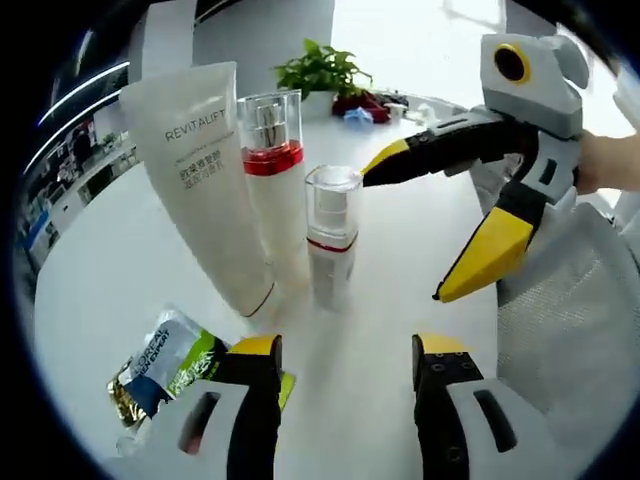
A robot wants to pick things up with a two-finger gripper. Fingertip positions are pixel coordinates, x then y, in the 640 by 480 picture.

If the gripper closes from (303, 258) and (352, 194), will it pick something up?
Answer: Yes

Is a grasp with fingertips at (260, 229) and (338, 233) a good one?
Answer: No

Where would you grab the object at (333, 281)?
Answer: [[291, 227], [370, 233]]

